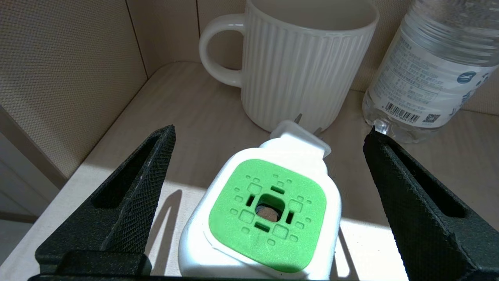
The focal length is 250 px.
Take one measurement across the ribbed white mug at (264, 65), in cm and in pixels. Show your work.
True span: about 12.3 cm
Edges: (204, 65), (359, 65)
Span in the image = 359 - 204 = 155 px
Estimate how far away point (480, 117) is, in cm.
26.1
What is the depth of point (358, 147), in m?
0.22
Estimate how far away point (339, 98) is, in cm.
20.7
